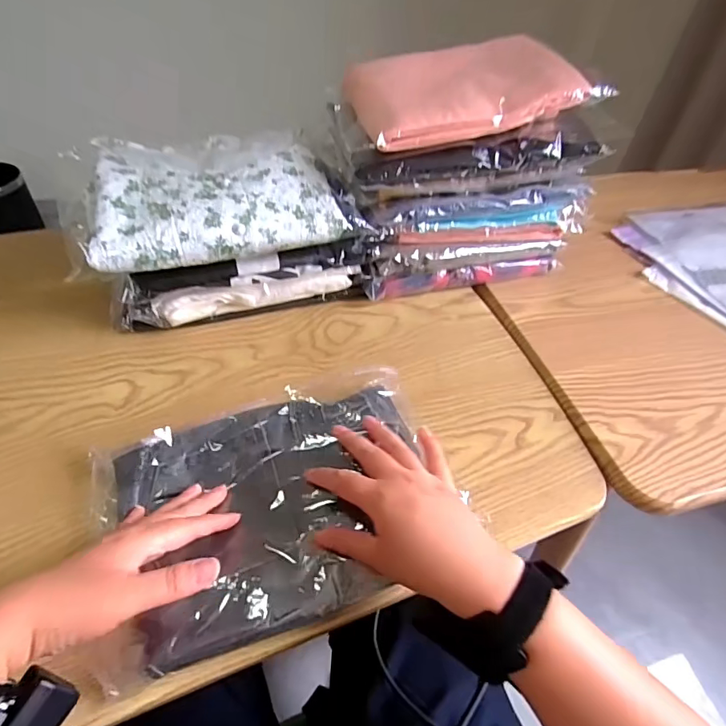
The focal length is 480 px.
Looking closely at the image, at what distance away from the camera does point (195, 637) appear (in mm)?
313

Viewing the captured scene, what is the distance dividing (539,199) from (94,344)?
1.690 ft

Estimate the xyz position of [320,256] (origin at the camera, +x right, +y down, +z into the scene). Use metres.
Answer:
(-0.046, -0.118, 0.527)

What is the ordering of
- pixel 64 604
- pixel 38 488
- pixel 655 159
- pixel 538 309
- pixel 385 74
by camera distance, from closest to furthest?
pixel 64 604 < pixel 38 488 < pixel 385 74 < pixel 538 309 < pixel 655 159

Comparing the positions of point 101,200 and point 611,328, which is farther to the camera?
point 611,328

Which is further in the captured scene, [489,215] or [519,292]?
[519,292]

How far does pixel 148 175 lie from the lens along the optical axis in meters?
0.482

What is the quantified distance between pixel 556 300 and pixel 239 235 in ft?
1.305

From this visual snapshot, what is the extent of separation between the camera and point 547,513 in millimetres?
423

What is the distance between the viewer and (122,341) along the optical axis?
1.673ft

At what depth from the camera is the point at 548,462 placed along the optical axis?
1.500ft

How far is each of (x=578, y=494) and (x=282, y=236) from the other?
0.371m

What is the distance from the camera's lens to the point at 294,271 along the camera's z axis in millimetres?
522

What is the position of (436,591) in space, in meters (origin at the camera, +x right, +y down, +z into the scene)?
(0.046, 0.144, 0.300)

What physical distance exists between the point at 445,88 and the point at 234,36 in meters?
1.066

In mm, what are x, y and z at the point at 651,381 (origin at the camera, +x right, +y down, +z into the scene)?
(316, 20, 522)

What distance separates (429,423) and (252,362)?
0.197 meters

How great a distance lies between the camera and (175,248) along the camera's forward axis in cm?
43.6

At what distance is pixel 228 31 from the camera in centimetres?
127.1

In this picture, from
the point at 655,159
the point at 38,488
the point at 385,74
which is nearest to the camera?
the point at 38,488

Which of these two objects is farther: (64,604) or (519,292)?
(519,292)

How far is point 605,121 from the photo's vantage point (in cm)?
168.0

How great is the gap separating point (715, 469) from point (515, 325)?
24.4cm
